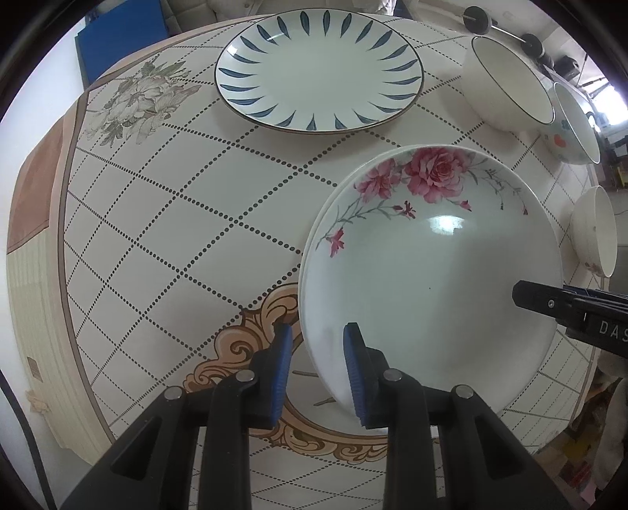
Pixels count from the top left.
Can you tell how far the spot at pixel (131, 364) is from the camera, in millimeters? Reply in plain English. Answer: The distance from the camera to the spot at pixel (131, 364) is 177 mm.
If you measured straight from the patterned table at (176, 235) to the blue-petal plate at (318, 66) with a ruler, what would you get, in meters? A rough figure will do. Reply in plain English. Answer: A string stretched from the patterned table at (176, 235) to the blue-petal plate at (318, 66) would measure 0.20 m.
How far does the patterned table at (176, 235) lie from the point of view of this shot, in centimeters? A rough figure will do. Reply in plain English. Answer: In camera coordinates, the patterned table at (176, 235) has a depth of 17 cm.
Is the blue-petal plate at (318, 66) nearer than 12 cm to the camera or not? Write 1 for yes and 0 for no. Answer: 0
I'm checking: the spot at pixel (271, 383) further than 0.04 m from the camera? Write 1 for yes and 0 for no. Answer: 1
